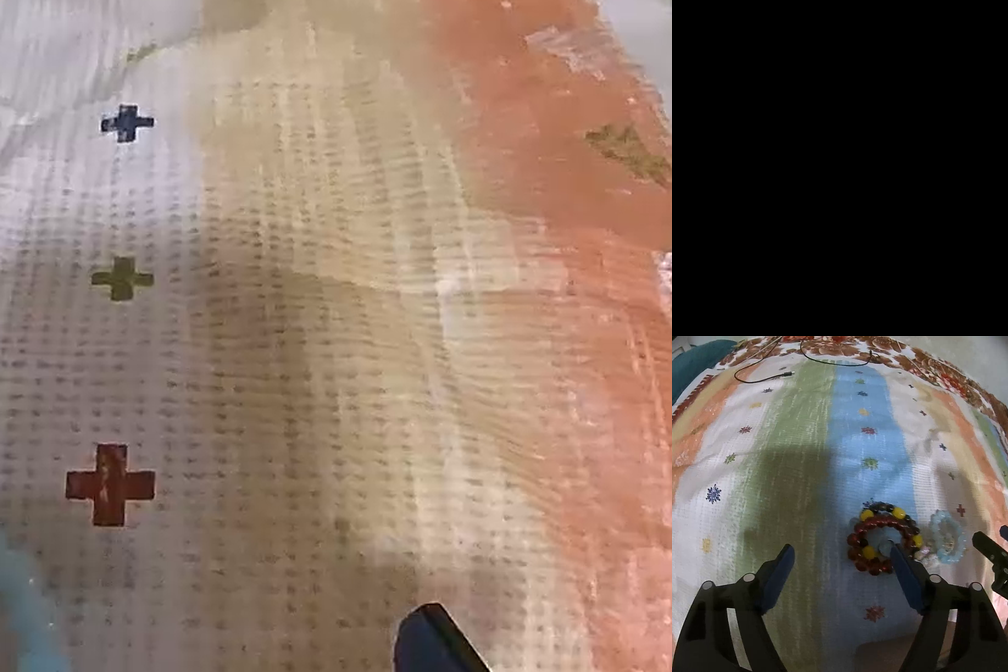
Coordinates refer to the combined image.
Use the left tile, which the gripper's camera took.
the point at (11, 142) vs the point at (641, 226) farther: The point at (641, 226).
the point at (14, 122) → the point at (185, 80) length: 5.7cm.
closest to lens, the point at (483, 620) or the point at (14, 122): The point at (483, 620).
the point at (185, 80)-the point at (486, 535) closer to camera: The point at (486, 535).
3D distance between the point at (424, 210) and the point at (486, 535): 9.7cm.
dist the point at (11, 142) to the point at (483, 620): 18.9cm.
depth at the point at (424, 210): 22.1cm.
